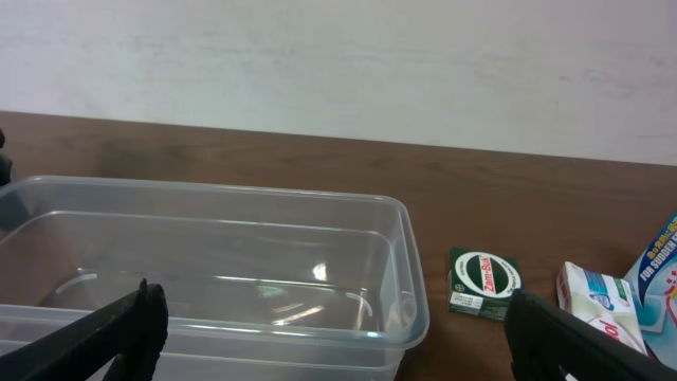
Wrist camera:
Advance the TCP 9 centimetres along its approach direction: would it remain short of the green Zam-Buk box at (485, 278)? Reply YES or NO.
YES

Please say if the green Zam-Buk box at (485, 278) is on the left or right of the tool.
right

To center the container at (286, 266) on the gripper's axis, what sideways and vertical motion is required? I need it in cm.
left: 4.5 centimetres, down: 12.0 centimetres

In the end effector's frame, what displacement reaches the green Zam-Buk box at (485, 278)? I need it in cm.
right: 13.0 centimetres, down: 12.4 centimetres, forward: 16.8 centimetres

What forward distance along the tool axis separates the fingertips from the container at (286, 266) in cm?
~18.0 centimetres

